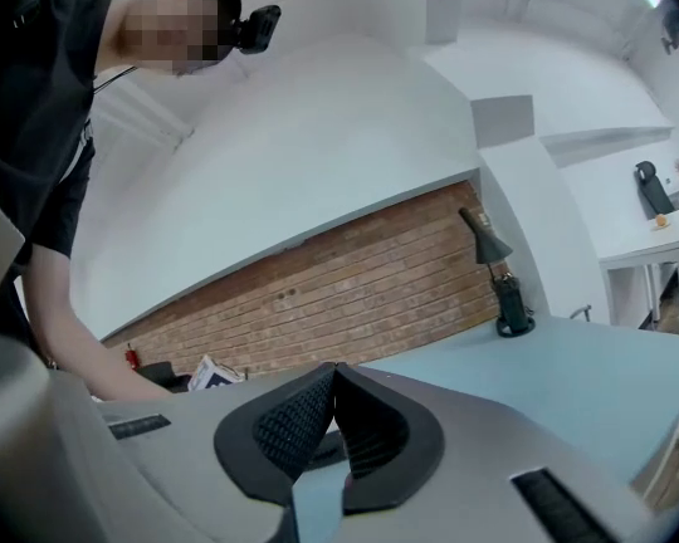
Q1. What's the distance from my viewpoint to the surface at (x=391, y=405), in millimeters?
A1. approximately 65 millimeters

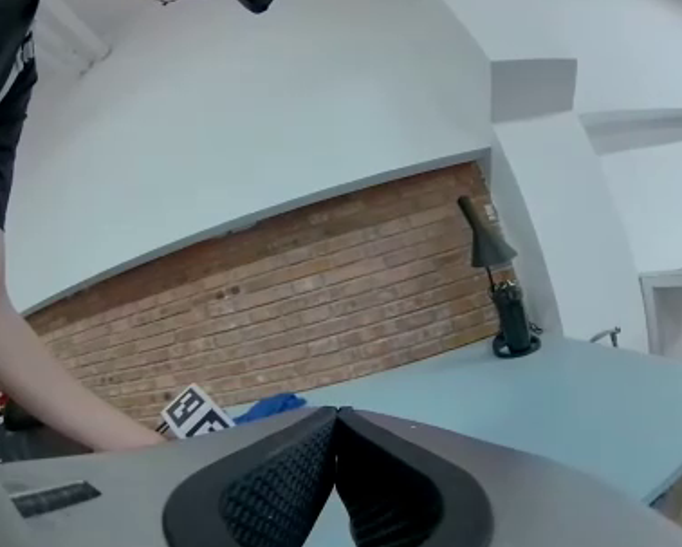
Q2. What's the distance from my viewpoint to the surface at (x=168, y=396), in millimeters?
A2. approximately 1001 millimeters

